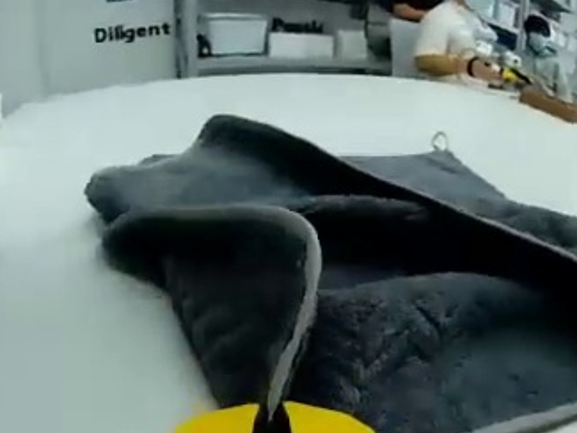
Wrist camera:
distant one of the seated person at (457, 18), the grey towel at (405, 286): the seated person
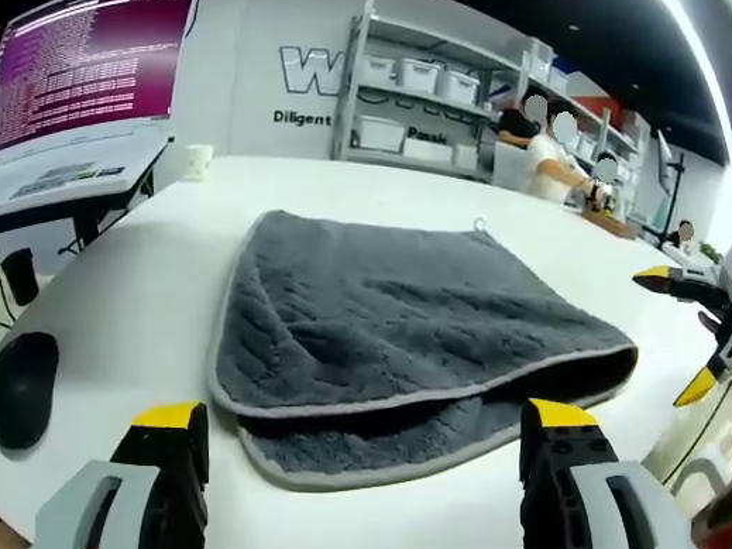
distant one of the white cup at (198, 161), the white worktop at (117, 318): the white cup
